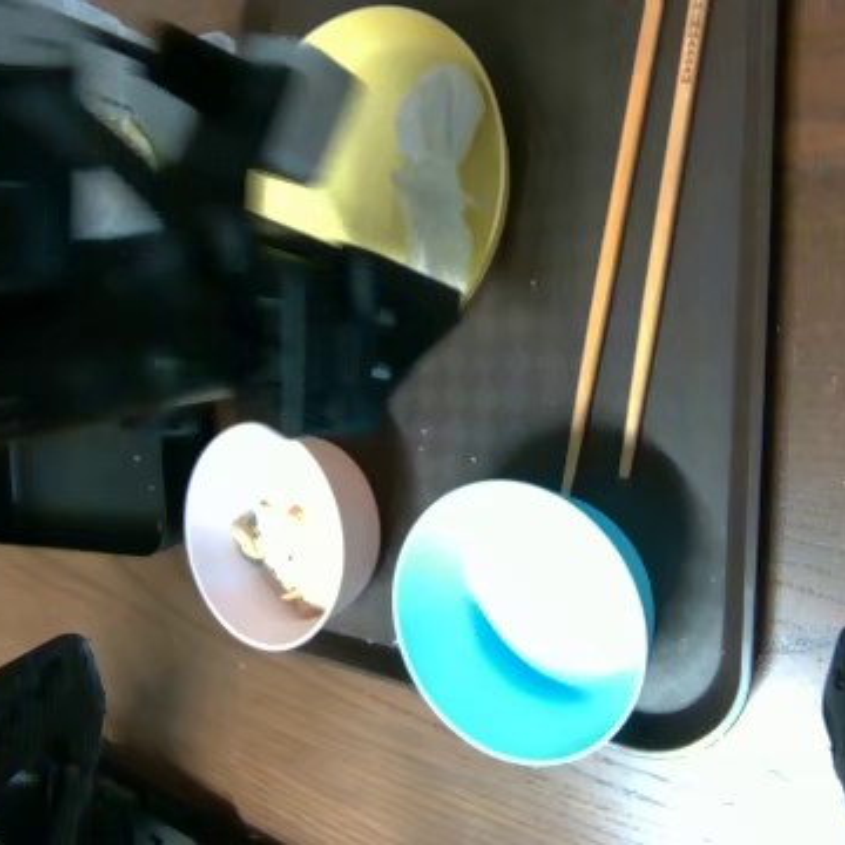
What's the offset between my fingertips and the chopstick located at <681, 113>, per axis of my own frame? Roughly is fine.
Right by 9 cm, up by 6 cm and forward by 26 cm
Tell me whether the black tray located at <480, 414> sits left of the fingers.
No
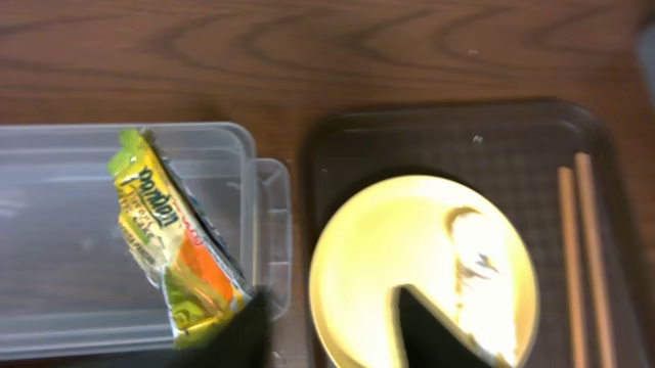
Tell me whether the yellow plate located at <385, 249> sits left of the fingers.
No
